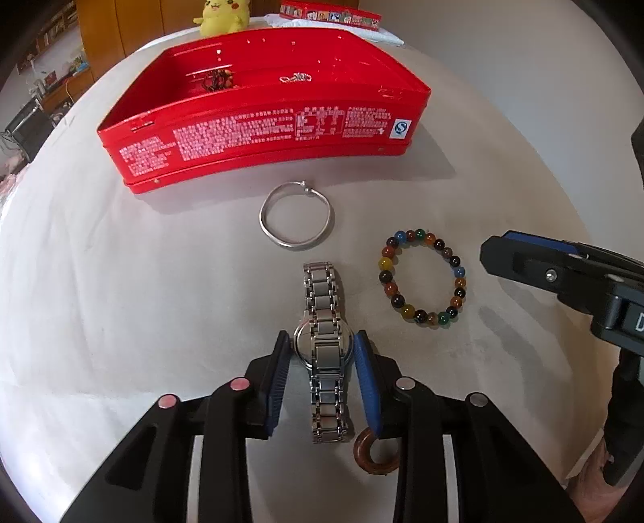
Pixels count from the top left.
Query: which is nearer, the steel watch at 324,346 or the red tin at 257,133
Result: the steel watch
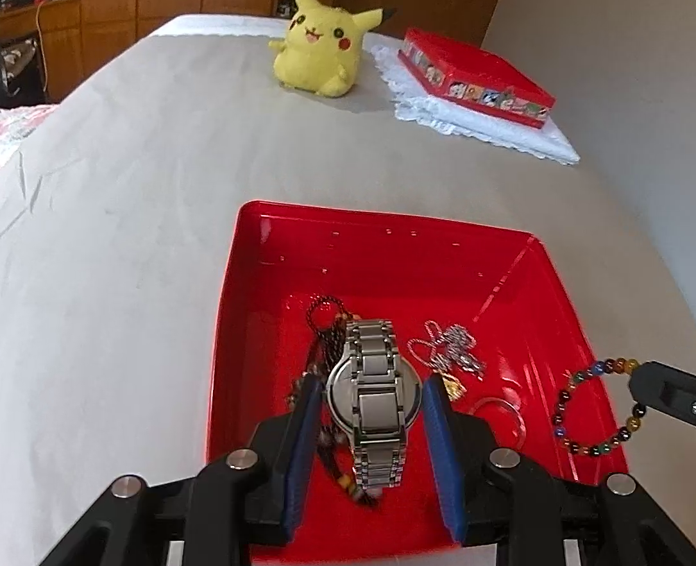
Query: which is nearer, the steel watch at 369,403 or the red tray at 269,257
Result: the steel watch
